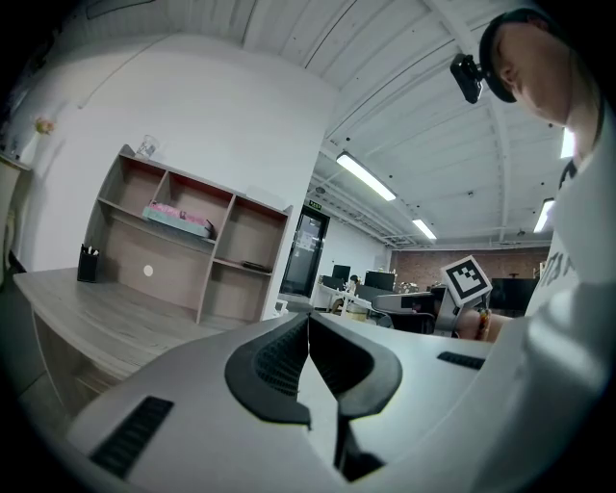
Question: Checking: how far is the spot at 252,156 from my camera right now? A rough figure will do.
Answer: 67 cm, roughly.

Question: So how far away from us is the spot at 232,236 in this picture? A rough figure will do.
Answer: Roughly 63 cm.

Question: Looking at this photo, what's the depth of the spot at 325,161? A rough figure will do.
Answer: Its depth is about 218 cm.

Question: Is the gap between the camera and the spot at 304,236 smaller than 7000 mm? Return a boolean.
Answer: True

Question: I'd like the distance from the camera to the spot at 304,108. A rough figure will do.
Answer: Looks like 84 cm.

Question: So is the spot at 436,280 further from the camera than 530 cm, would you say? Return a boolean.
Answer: False

